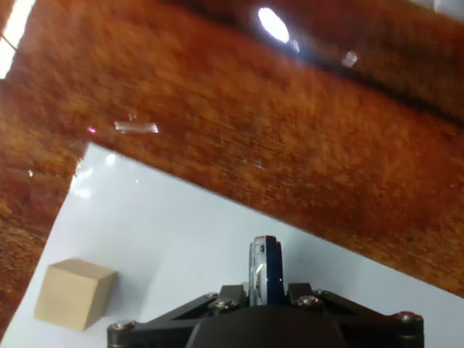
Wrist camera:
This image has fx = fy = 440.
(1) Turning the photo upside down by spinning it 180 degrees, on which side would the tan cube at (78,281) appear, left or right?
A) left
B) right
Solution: B)
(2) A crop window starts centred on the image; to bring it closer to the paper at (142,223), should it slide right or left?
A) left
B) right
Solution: A)
